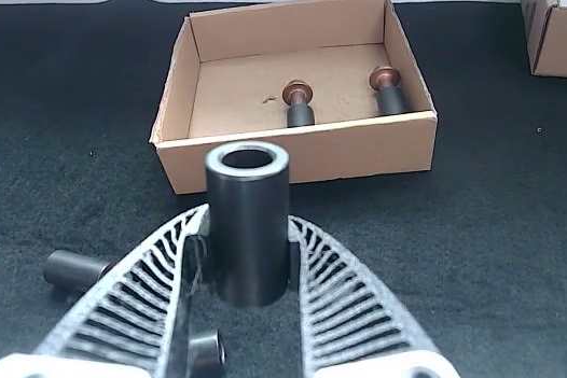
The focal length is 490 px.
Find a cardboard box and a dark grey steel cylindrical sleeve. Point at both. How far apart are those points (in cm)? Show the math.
Cardboard box: at (235, 56), depth ≈ 40.9 cm
Dark grey steel cylindrical sleeve: at (247, 172), depth ≈ 11.4 cm
Gap in the image plane ≈ 8.4 cm
Depth gap = 40.9 − 11.4 = 29.5 cm
Straight-line distance = √(gap in the image plane² + depth gap²) = √(8.4² + 29.5²) = 30.7 cm
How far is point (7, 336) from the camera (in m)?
0.251
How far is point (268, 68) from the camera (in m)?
0.393
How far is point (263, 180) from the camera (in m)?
0.114
